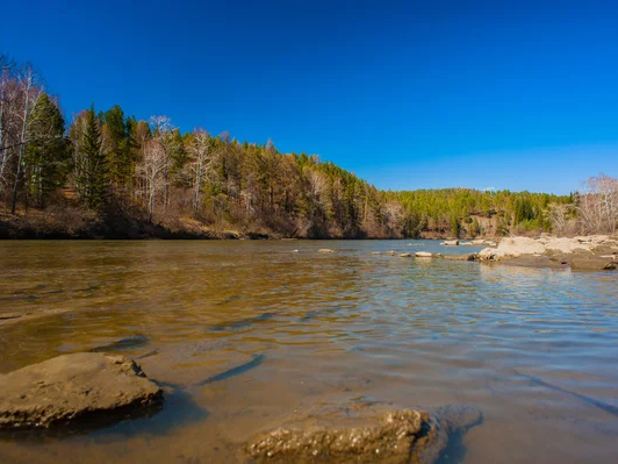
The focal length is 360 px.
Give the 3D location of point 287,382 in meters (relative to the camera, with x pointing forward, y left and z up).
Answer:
(3.36, 0.20, -1.39)

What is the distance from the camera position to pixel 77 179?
42.5 m

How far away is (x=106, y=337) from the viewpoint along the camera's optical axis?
4.79m

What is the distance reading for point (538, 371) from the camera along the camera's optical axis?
3.62 meters

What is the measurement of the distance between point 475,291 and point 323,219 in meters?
70.0

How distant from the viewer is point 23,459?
210cm

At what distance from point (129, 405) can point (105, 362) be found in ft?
2.49

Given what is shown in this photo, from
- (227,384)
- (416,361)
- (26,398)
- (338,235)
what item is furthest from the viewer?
(338,235)

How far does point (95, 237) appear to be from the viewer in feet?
123

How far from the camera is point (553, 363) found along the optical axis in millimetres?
3873

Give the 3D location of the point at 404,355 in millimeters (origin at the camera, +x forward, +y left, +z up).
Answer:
(4111, -1096, -1409)

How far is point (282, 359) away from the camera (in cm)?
396

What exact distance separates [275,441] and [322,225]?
2940 inches

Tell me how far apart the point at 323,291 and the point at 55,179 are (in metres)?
49.5

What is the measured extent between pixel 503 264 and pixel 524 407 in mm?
16437

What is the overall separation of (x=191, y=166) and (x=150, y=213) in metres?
12.1

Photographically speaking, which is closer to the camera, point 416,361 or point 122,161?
point 416,361

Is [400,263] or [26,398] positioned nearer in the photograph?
[26,398]

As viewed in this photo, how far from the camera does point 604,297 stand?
8.31 metres

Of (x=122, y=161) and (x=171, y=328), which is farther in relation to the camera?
(x=122, y=161)

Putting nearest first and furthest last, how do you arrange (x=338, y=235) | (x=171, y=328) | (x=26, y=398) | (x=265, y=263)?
(x=26, y=398) < (x=171, y=328) < (x=265, y=263) < (x=338, y=235)

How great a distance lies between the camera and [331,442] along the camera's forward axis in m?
2.20

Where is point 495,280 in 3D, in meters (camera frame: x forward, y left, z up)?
(11.31, -5.89, -1.54)
